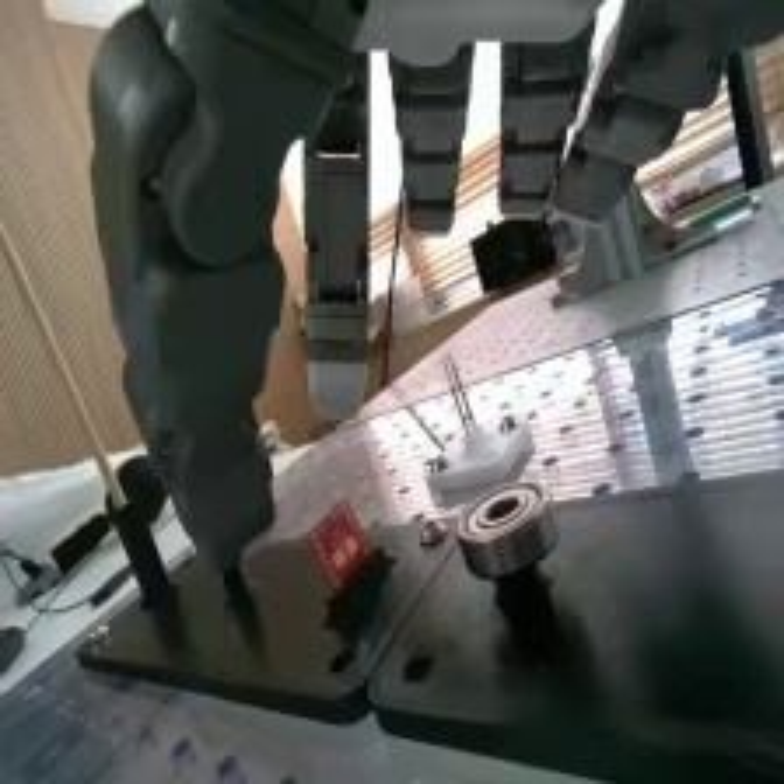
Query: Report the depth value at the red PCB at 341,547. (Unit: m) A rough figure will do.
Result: 0.15 meters
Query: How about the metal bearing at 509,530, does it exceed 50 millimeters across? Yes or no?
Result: no
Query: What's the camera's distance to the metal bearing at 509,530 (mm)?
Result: 109 millimeters
